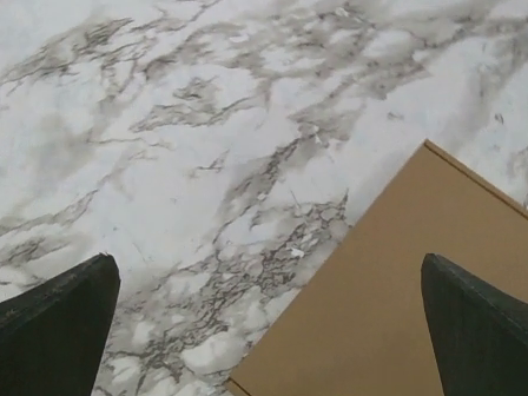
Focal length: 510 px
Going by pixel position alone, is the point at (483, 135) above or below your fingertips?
above
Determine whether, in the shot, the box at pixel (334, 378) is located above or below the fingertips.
below
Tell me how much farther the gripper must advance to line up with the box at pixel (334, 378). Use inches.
1.0
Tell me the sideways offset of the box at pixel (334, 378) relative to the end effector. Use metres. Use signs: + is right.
0.031
